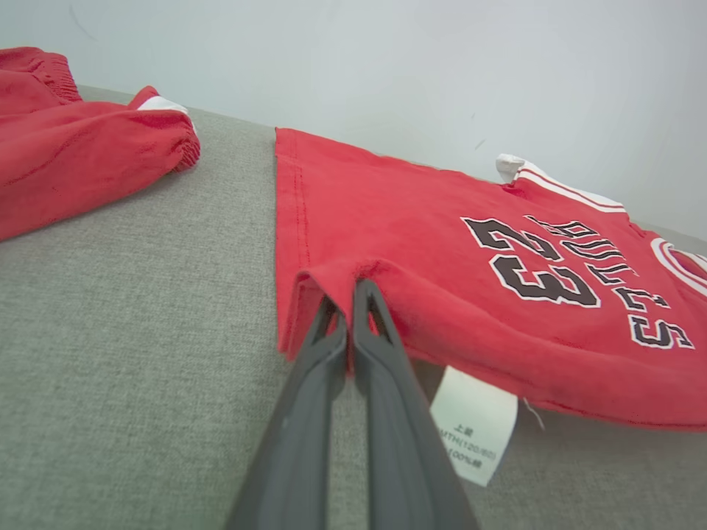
Query: Does the gap between the lens and the garment near (463, 243) exceed 44 cm?
Result: no
Query: What's the depth of the spot at pixel (316, 66) in this frame?
Result: around 46.6 cm
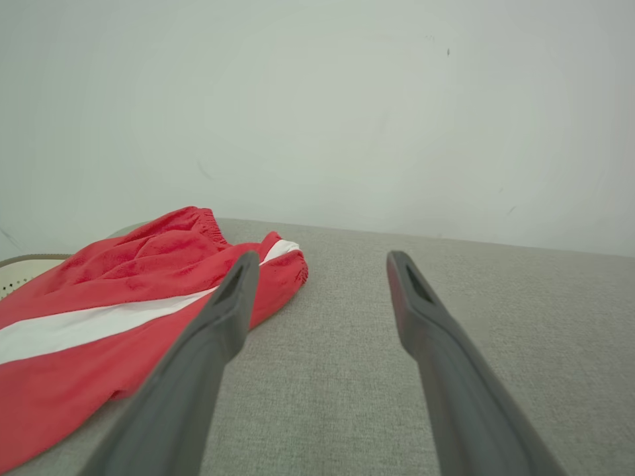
Query: Does the gap between the lens and the spot at pixel (555, 119) exceed 25 cm?
Result: yes
Query: What's the depth of the spot at pixel (268, 47) in this frame?
Result: around 48.1 cm
